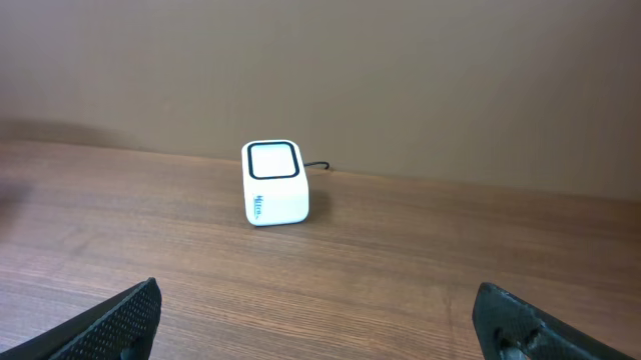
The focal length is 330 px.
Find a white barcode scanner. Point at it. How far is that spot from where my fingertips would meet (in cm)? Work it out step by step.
Where the fingertips would meet: at (316, 298), depth ~ 9.5 cm
White barcode scanner: at (274, 178), depth ~ 46.6 cm
Forward = object depth - fingertip depth = 46.6 - 9.5 = 37.1 cm
Right of the fingertips ~ -6.0 cm
Down from the fingertips ~ -3.6 cm
Distance = sqrt(forward**2 + right**2 + down**2) = sqrt(37.1**2 + (-6.0)**2 + (-3.6)**2) = 37.8 cm
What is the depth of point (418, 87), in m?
0.560
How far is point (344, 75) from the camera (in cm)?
57.7
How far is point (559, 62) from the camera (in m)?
0.502
